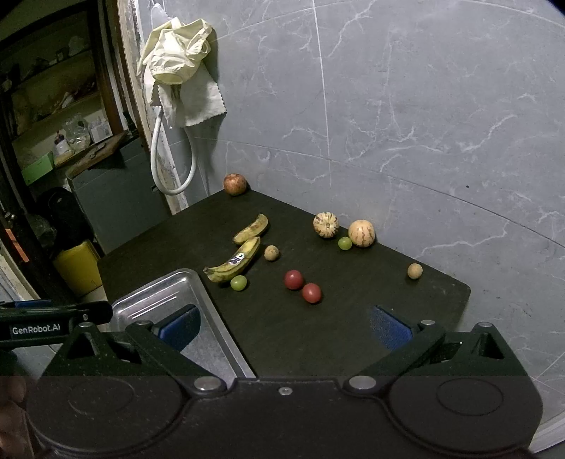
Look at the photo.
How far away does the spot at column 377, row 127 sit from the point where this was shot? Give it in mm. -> 384
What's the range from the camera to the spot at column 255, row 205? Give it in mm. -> 677
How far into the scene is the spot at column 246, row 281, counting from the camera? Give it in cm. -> 45.1
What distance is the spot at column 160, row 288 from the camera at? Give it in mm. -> 468
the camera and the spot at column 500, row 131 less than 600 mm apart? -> Yes
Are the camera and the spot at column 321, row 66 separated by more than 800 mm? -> No
